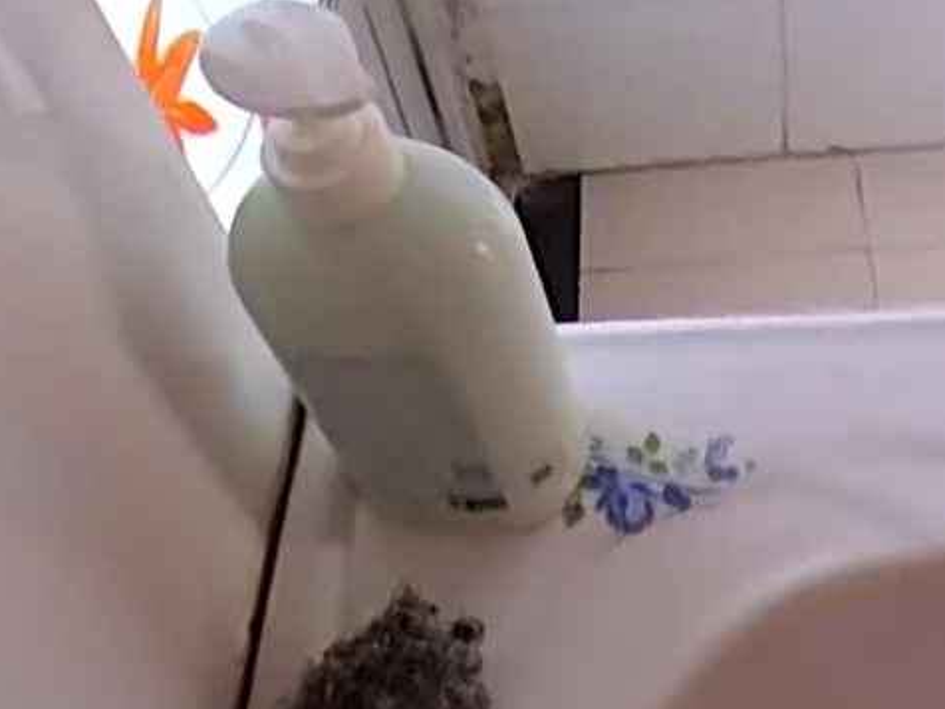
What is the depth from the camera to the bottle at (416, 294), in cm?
43.6
